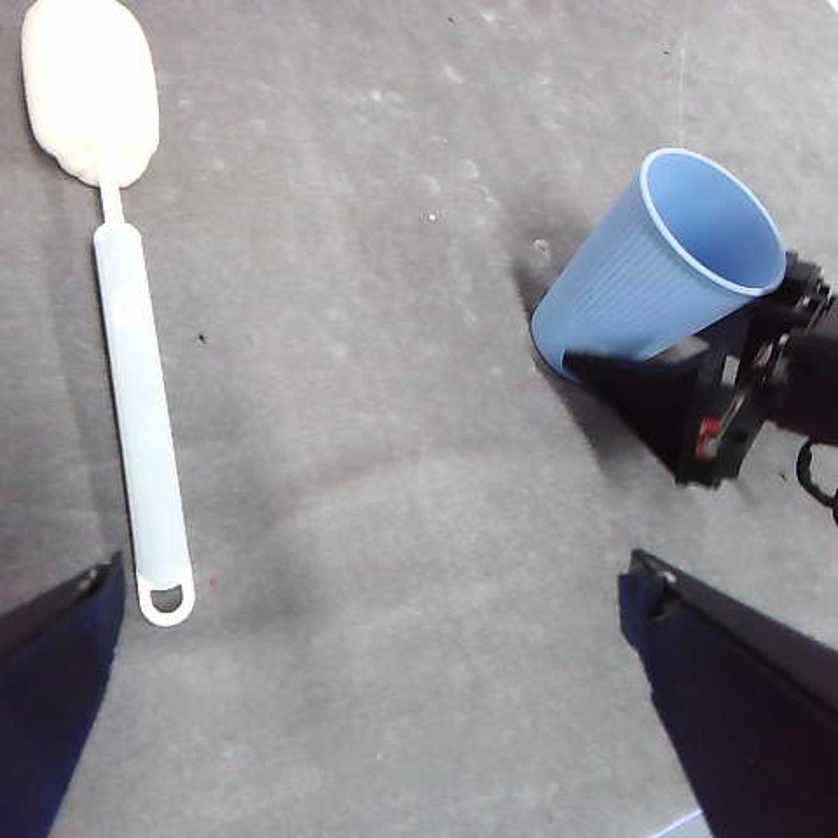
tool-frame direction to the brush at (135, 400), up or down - Down.
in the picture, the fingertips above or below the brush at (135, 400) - Below.
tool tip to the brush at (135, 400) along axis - 16.7 cm.
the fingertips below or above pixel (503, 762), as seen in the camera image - Above.
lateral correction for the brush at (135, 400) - Left.
